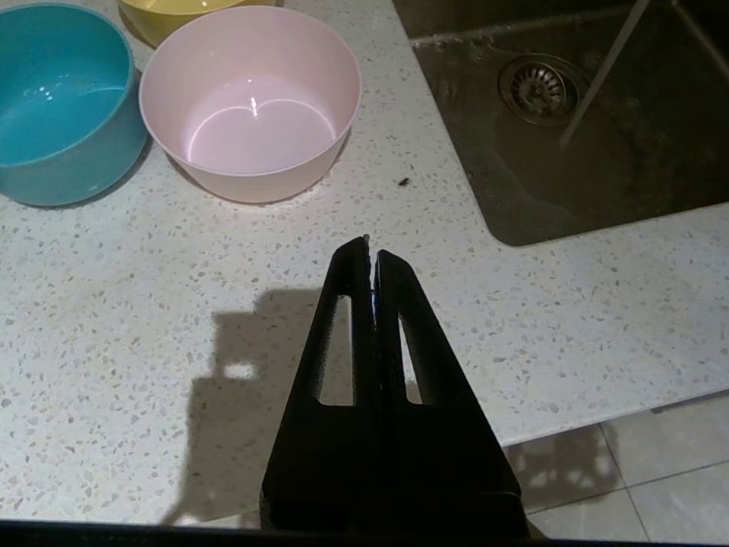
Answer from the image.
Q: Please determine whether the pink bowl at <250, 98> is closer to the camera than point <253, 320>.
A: no
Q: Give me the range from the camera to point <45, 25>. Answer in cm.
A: 27 cm
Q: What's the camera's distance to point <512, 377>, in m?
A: 0.25 m
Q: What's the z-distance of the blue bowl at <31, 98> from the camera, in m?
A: 0.29 m
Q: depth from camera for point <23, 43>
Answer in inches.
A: 11 in
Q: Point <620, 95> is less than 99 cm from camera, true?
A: yes
